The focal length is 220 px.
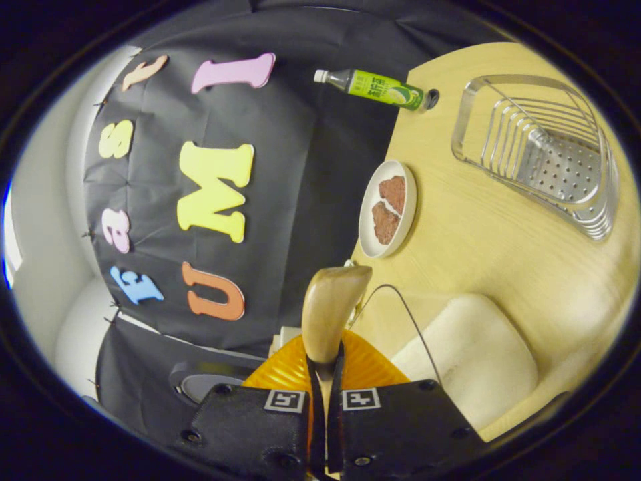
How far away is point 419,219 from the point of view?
32.6 cm

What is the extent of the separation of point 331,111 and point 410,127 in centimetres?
26.0

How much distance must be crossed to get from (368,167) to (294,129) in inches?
10.06

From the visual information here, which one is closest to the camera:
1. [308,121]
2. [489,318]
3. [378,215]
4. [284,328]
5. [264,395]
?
[264,395]

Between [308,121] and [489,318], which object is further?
[308,121]

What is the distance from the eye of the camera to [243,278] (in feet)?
2.518

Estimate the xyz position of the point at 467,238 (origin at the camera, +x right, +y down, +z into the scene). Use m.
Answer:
(0.176, -0.003, 0.212)

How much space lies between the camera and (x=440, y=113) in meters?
0.264

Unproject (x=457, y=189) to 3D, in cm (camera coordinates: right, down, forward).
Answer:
(18.4, -8.0, 23.9)

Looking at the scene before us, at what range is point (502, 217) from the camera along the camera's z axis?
0.525 ft

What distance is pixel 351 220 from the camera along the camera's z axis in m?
0.676

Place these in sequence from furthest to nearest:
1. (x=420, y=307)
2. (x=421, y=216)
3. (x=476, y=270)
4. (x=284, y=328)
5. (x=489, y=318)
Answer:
1. (x=284, y=328)
2. (x=421, y=216)
3. (x=420, y=307)
4. (x=476, y=270)
5. (x=489, y=318)

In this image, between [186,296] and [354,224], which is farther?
[186,296]

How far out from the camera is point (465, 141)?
0.211 metres

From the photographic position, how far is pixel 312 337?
3.76 inches

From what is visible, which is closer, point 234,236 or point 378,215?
point 378,215

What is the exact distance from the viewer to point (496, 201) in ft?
0.552

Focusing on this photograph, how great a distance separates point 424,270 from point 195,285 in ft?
2.896

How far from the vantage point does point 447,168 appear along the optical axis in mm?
262

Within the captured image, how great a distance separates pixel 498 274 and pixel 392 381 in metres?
0.170

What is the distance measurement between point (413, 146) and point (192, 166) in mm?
675

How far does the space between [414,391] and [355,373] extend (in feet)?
0.111

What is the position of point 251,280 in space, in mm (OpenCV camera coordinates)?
(-264, 174, 771)
